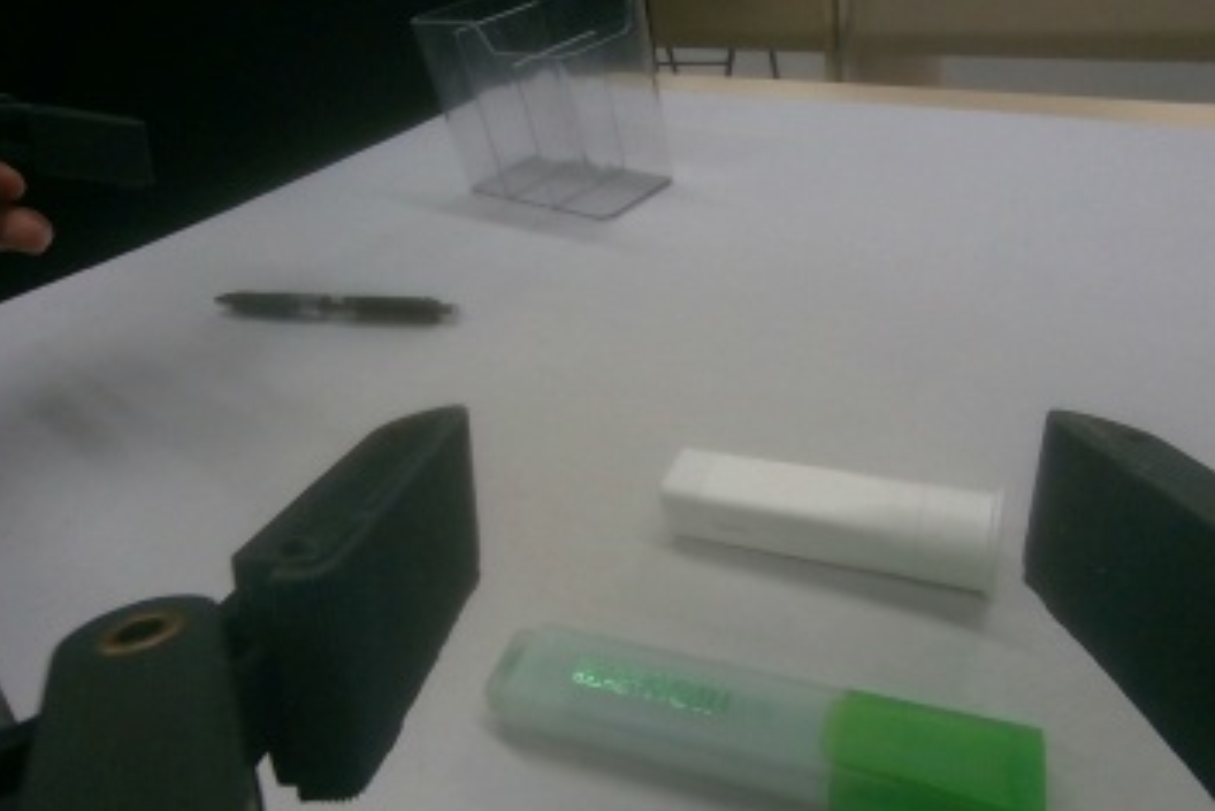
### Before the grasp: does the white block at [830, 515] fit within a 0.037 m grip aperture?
Yes.

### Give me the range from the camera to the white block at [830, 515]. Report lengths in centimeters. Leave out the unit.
19.3

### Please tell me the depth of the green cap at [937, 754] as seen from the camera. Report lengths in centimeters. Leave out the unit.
14.6

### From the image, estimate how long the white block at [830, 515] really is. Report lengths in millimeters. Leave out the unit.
88

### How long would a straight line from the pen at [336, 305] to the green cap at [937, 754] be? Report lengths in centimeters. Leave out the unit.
33.0

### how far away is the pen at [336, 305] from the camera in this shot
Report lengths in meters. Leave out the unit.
0.365

